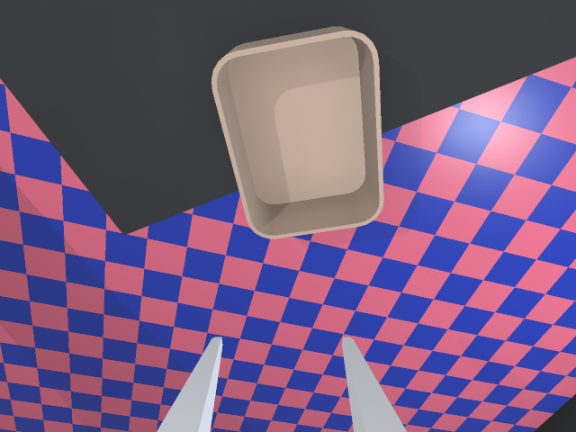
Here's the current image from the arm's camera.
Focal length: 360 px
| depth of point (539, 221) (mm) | 371 |
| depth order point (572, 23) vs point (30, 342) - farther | point (30, 342) |
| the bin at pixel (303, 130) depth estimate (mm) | 315 |
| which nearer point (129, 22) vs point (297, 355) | point (129, 22) |
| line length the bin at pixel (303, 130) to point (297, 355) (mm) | 306 |
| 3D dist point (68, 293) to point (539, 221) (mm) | 526 |
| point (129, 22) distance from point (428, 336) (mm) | 467 |
